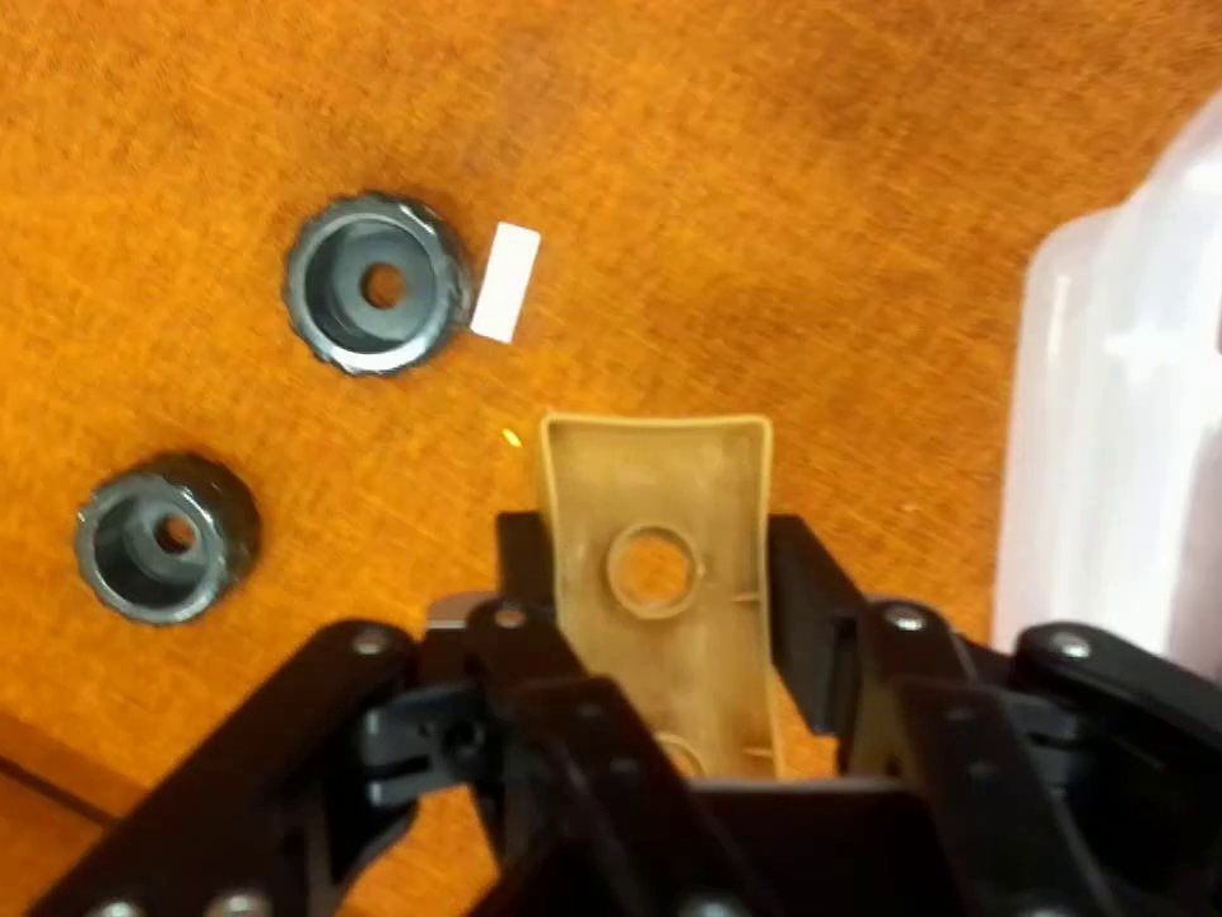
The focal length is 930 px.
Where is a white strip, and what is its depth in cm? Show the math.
Position in the image: (507, 283)
Edges: (489, 339), (520, 226)
Size in pixels = √((520 − 489)² + (339 − 226)²) = 117 px
Actual size ≈ 4.0 cm
Distance = focal length × actual size / size in pixels = 930 × 4.0 / 117 = 31.8 cm
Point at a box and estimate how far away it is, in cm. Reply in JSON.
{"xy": [1099, 434], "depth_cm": 19.0}
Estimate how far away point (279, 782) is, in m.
0.09
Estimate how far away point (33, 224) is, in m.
0.34
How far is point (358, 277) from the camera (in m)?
0.32
